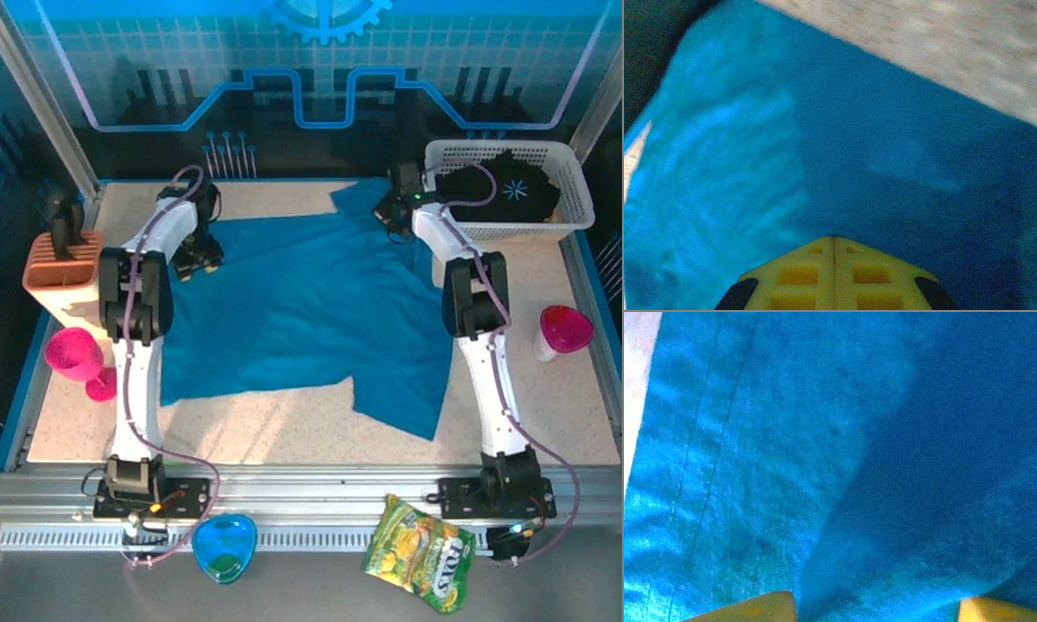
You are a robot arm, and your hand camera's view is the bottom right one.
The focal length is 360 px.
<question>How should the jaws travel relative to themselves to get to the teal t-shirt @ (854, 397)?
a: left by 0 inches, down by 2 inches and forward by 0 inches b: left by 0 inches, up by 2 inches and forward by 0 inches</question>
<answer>b</answer>
